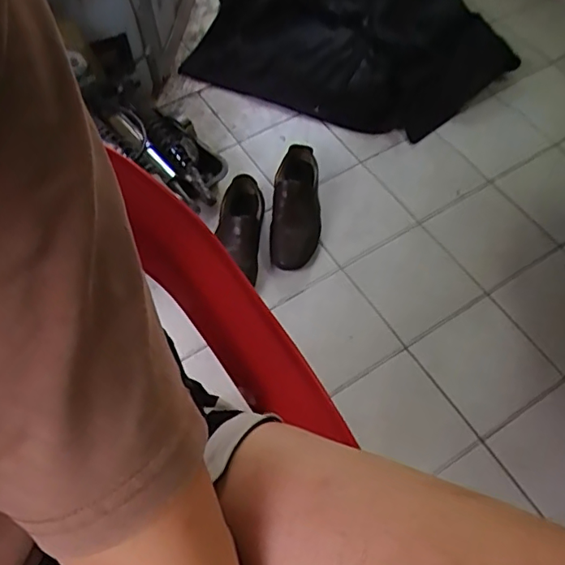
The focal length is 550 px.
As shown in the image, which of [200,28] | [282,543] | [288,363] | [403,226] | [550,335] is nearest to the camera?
[282,543]

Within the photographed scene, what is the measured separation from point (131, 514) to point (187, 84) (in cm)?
131.5

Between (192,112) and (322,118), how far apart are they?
322mm

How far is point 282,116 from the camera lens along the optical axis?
1311 mm

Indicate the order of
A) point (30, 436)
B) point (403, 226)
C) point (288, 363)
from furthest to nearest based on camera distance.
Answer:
point (403, 226), point (288, 363), point (30, 436)

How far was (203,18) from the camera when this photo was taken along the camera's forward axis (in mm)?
1533

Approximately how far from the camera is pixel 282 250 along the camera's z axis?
1074 mm

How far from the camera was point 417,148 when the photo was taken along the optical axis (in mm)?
1278

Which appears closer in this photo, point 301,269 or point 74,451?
point 74,451

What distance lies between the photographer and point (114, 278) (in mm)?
211

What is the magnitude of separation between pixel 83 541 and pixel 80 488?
0.080 feet

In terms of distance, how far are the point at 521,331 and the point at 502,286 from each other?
9.8 cm

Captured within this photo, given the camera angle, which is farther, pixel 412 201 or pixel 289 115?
pixel 289 115

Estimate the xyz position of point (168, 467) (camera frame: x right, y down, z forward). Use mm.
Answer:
(-45, 73, 216)

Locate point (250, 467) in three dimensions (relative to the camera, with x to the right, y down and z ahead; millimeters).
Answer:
(-16, 95, 280)

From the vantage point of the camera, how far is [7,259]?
0.182 m

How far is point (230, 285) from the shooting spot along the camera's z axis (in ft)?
1.302

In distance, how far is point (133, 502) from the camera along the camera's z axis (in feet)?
0.676

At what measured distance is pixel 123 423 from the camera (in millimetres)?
205

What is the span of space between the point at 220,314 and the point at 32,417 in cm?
21.3

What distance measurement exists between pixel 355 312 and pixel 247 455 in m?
0.765

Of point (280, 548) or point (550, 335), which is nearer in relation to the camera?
point (280, 548)

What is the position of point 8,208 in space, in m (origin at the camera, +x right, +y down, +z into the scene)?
(-0.090, -0.025, 0.180)
